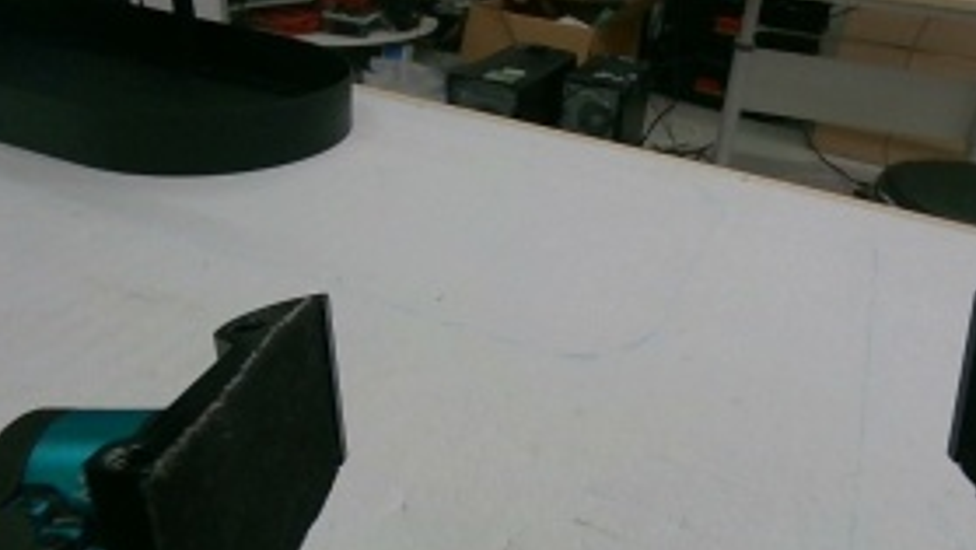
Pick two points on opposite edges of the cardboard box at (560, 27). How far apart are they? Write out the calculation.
Real size ≈ 61.4 cm
Endpoints: (466, 30), (641, 25)
Size in pixels = √((641 - 466)² + (30 - 25)²) = 175 px
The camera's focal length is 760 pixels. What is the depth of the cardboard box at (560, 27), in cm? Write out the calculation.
Depth = focal length · real size / size in pixels = 760 · 61.4 / 175 = 266.7 cm
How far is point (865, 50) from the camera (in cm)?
237.2
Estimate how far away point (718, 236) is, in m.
0.34
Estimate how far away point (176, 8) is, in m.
0.45
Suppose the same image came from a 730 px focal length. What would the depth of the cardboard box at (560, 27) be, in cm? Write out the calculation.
Depth = focal length · real size / size in pixels = 730 · 61.4 / 175 = 256.1 cm
